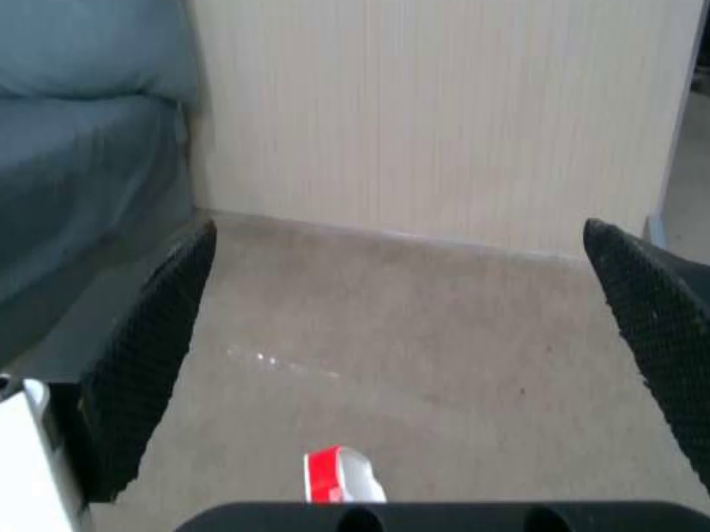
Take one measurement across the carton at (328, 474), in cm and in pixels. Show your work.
Physical span ≈ 10.1 cm
Endpoints: (304, 475), (373, 473)
Span in pixels = sqrt((373 - 304)^2 + (475 - 473)^2) = 69 px
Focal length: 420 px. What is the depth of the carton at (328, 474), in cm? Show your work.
Distance from the camera = focal length * physical span / span in pixels = 420 * 10.1 / 69 = 61.5 cm
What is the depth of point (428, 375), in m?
0.766
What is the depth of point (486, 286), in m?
0.972
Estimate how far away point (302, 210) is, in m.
1.216
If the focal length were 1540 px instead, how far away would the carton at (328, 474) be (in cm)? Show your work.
Distance from the camera = focal length * physical span / span in pixels = 1540 * 10.1 / 69 = 225.4 cm
